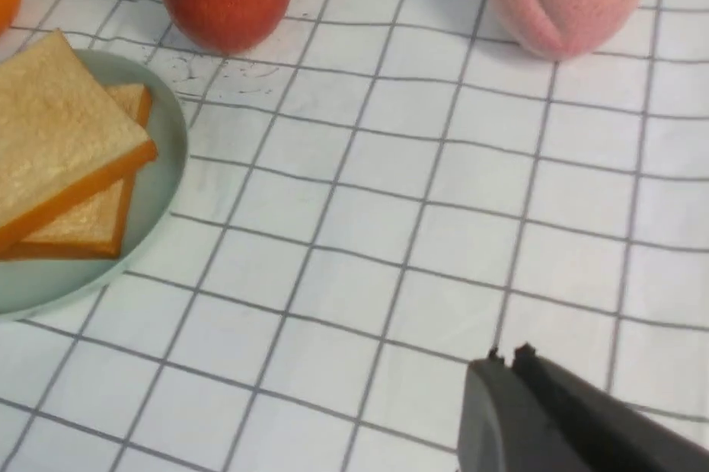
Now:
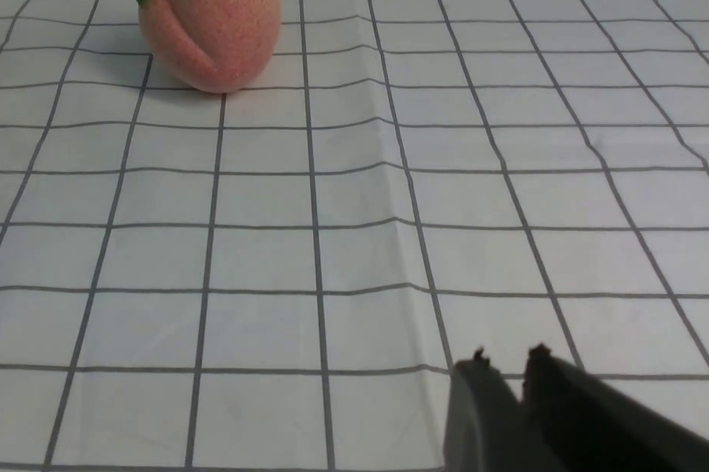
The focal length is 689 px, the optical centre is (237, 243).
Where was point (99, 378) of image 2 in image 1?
[404, 354]
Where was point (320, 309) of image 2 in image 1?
[616, 334]
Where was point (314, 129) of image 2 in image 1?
[651, 116]
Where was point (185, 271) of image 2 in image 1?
[490, 264]
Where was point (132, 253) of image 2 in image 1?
[443, 236]
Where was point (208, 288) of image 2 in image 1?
[510, 288]
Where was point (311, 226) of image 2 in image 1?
[625, 239]
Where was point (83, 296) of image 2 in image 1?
[395, 271]
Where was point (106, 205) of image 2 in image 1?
[423, 177]
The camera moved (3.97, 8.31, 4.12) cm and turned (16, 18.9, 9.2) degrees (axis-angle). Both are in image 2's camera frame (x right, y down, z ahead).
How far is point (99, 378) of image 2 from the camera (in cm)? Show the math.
Same point in image 1: (404, 354)
Lens distortion: small
Without the rotation = (404, 354) rotated by (-16, -18.9, -9.2) degrees = (210, 548)
Parallax in y = 548 - 378 = 170 px
Pixels from centre = 548 - 243 = 305 px
Depth = (focal length × move down - pixels from centre × move ahead) / parallax = (689 × 8.31 - 305 × 4.12) / 170 = (5725.59 - 1256.6) / 170 = 4468.99 / 170 = 26.3 cm
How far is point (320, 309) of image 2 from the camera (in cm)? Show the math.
Same point in image 1: (616, 334)
Lens distortion: small
Without the rotation = (616, 334) rotated by (-16, -18.9, -9.2) degrees = (395, 477)
Parallax in y = 477 - 309 = 168 px
Pixels from centre = 477 - 243 = 234 px
Depth = (focal length × move down - pixels from centre × move ahead) / parallax = (689 × 8.31 - 234 × 4.12) / 168 = (5725.59 - 964.08) / 168 = 4761.51 / 168 = 28.3 cm
